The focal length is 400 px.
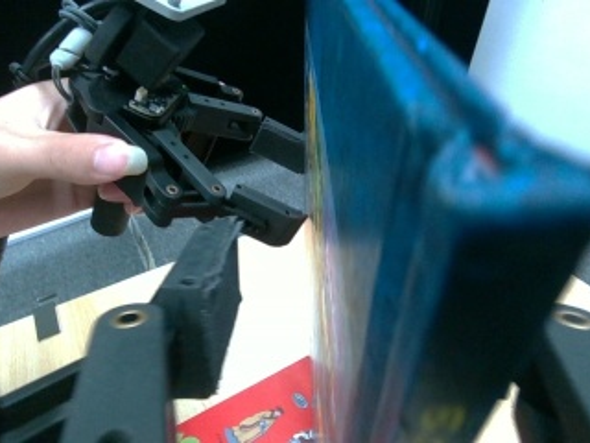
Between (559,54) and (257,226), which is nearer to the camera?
(257,226)

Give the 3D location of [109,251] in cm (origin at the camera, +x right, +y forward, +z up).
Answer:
(-64.9, 138.9, -10.7)

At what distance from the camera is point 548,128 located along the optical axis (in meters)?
1.43

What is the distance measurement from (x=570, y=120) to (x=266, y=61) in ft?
3.50

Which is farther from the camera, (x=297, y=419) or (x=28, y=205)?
(x=297, y=419)

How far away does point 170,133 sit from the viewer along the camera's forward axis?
0.20 m

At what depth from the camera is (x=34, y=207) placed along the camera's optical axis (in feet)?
0.72

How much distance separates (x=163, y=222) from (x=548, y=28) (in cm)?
158.3

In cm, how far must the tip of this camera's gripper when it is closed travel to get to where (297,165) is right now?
16.5

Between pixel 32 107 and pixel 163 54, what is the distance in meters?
0.07

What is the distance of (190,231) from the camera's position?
4.746 feet

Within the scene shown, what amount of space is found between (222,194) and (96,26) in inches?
3.60

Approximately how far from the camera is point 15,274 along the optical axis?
1.31m

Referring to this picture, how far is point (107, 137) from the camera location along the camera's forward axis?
173 millimetres

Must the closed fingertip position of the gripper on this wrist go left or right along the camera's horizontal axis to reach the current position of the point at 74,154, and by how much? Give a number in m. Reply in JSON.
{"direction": "left", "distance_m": 0.100}

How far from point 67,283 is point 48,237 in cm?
28.2

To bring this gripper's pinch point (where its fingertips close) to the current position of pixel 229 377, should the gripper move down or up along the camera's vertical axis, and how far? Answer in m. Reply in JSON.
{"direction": "down", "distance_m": 0.134}

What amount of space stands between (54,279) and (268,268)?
112.8cm

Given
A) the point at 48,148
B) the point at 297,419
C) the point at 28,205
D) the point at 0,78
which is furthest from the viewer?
the point at 0,78

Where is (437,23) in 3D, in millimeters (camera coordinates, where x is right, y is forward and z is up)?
(471, 1315, 653)

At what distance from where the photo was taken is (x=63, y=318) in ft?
1.36

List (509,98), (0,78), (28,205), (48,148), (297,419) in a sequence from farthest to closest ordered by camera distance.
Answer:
(509,98)
(0,78)
(297,419)
(28,205)
(48,148)

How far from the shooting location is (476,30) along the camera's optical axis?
1.25 m

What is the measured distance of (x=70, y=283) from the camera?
1.28m

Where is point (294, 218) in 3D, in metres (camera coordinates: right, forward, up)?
(0.000, 0.197, 0.001)

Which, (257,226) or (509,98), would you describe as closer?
(257,226)

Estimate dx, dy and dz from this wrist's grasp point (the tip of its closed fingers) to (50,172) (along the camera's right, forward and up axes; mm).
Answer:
(-115, 61, 30)
